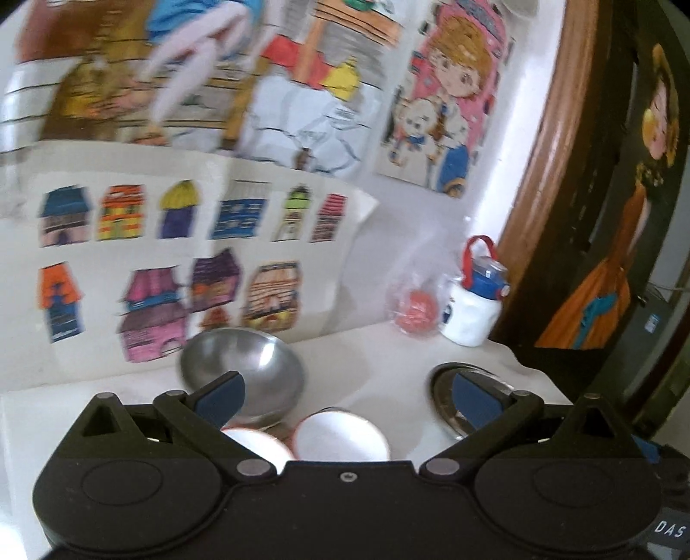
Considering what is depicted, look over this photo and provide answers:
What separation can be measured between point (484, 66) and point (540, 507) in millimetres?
574

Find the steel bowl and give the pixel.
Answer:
[243,372]

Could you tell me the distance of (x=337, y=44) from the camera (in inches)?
9.85

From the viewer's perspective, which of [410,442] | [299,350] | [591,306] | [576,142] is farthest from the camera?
[591,306]

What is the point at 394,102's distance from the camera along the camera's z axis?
338 mm

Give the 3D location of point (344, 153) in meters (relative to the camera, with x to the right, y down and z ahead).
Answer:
(-0.004, -0.160, 0.336)

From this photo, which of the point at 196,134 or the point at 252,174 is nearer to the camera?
the point at 196,134

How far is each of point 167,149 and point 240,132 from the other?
68mm

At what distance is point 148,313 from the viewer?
0.901ft

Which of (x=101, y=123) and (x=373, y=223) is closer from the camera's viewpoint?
(x=101, y=123)

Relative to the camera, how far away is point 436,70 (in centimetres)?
34.6

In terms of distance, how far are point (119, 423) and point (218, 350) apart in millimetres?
262

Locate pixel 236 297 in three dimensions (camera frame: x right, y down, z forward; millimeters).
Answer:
(-123, 0, 341)

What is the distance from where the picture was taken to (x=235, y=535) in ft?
0.127

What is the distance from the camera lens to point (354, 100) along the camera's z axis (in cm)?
30.2

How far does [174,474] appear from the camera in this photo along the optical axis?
5.0cm

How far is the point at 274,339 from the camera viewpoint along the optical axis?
34.4 centimetres

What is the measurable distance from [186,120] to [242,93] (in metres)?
0.055
